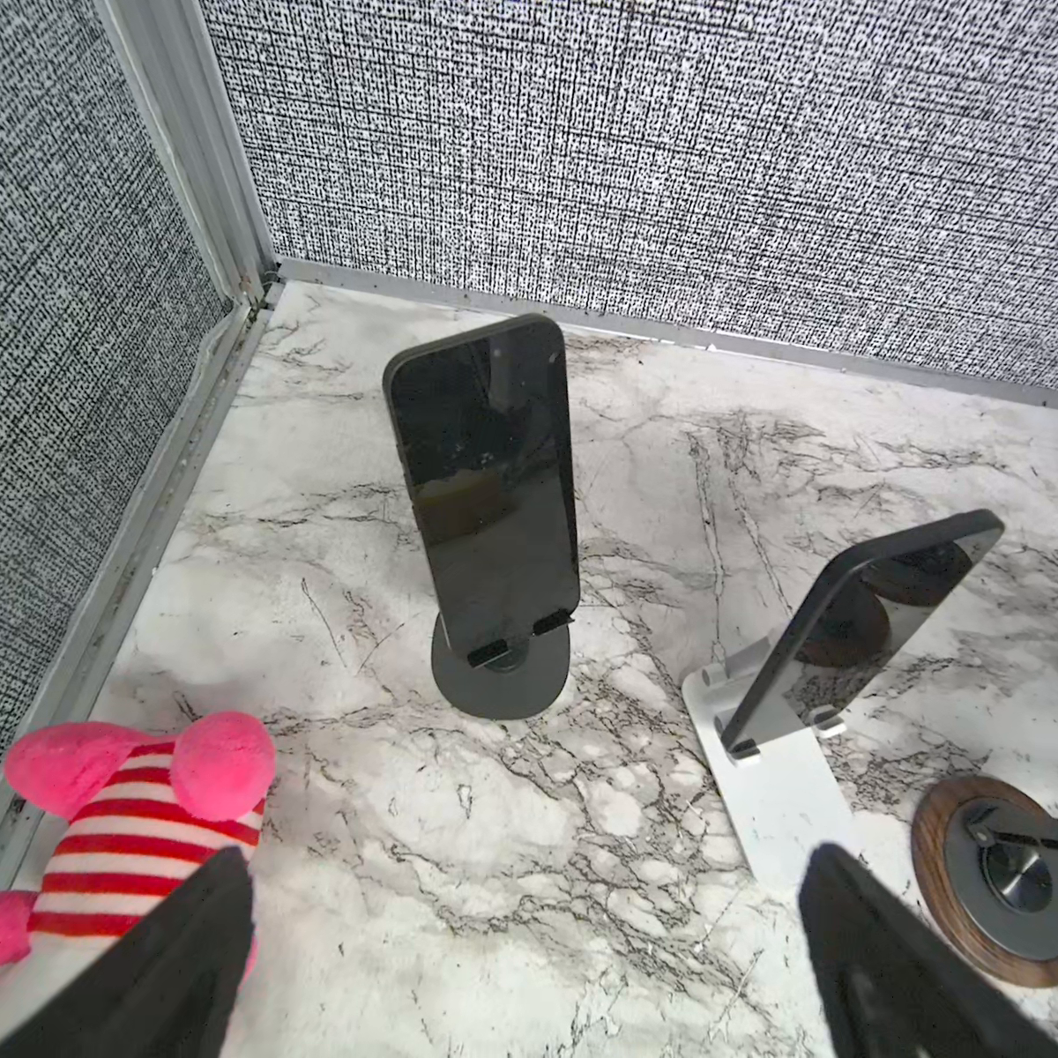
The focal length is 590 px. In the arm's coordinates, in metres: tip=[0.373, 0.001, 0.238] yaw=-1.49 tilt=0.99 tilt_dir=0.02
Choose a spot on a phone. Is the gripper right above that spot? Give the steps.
Phone: at (478, 391)
Spot straight below the gripper: (481, 900)
Offset right in the picture ≈ -0.009 m
Offset up in the picture ≈ 0.153 m
Picture right, in the arm's axes = (cos(yaw), sin(yaw)) = (cos(-1.49), sin(-1.49)) = (0.081, -0.997)
Picture up, in the arm's axes = (-sin(yaw), cos(yaw)) = (0.997, 0.081)
Move = offset right × picture right + offset up × picture up = -0.009 × (0.081, -0.997) + 0.153 × (0.997, 0.081) = (0.152, 0.021) m
Goal = tip + move = (0.373, 0.001) + (0.152, 0.021) = (0.525, 0.022) m
Length of the move = √(0.152² + 0.021²) = 0.153 m
Lined up (within 0.02 m)? 0.153 ≥ 0.02, so no
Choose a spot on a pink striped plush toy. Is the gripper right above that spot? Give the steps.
Pink striped plush toy: at (155, 799)
Spot straight below the gripper: (481, 900)
Offset right in the picture ≈ -0.137 m
Offset up in the picture ≈ 0.035 m
Picture right, in the arm's axes = (cos(yaw), sin(yaw)) = (cos(-1.49), sin(-1.49)) = (0.081, -0.997)
Picture up, in the arm's axes = (-sin(yaw), cos(yaw)) = (0.997, 0.081)
Move = offset right × picture right + offset up × picture up = -0.137 × (0.081, -0.997) + 0.035 × (0.997, 0.081) = (0.024, 0.139) m
Goal = tip + move = (0.373, 0.001) + (0.024, 0.139) = (0.397, 0.140) m
Length of the move = √(0.024² + 0.139²) = 0.141 m
Lined up (within 0.02 m)? 0.141 ≥ 0.02, so no
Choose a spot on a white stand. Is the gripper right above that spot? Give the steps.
White stand: at (784, 799)
Spot straight below the gripper: (481, 900)
Offset right in the picture ≈ 0.164 m
Offset up in the picture ≈ 0.044 m
Picture right, in the arm's axes = (cos(yaw), sin(yaw)) = (cos(-1.49), sin(-1.49)) = (0.081, -0.997)
Picture up, in the arm's axes = (-sin(yaw), cos(yaw)) = (0.997, 0.081)
Move = offset right × picture right + offset up × picture up = 0.164 × (0.081, -0.997) + 0.044 × (0.997, 0.081) = (0.057, -0.160) m
Goal = tip + move = (0.373, 0.001) + (0.057, -0.160) = (0.430, -0.159) m
Length of the move = √(0.057² + (-0.160)²) = 0.170 m
Lined up (within 0.02 m)? 0.170 ≥ 0.02, so no
